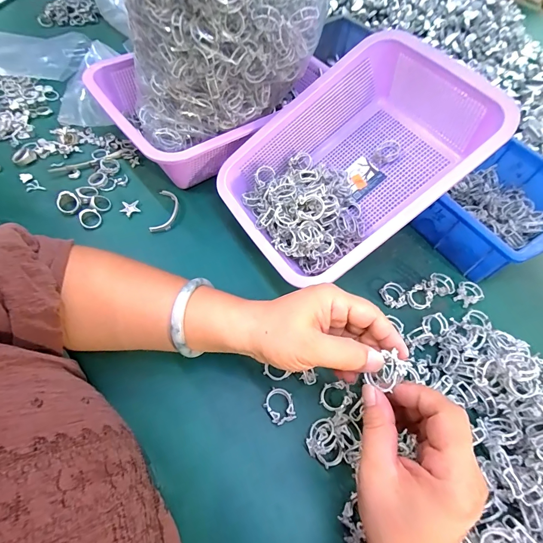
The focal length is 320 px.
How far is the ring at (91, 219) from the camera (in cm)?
38.7
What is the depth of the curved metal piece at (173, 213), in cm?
40.2
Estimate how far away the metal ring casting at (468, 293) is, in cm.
37.0
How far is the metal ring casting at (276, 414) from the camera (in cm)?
29.2
